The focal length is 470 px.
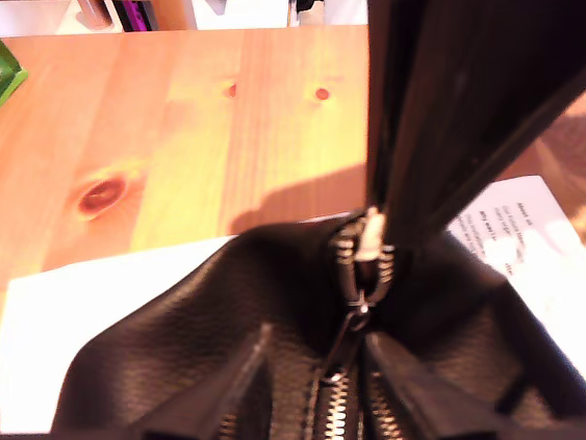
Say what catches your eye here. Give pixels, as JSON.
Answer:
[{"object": "zipper", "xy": [336, 430]}]

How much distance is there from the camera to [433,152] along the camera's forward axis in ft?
0.287

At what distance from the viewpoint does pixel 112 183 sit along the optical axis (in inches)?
11.63

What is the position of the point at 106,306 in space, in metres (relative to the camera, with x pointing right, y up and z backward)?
(-0.098, -0.046, -0.249)

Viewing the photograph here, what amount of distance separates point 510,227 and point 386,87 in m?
0.191

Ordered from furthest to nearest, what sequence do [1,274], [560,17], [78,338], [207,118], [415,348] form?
[207,118] → [1,274] → [78,338] → [415,348] → [560,17]

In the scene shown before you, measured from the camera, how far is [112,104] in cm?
33.3

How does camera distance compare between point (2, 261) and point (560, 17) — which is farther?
point (2, 261)

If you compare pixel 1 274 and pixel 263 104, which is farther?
pixel 263 104

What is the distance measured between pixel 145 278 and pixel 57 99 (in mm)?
166

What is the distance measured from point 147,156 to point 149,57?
9.6 cm

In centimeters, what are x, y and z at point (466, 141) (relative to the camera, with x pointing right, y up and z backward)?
(3.2, 1.4, -8.8)

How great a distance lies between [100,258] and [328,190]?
0.443 feet

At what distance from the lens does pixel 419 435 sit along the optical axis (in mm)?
82

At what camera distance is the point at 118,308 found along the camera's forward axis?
0.248m

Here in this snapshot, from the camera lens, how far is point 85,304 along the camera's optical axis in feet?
0.824

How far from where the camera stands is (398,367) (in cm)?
10.0

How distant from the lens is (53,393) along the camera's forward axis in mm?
226
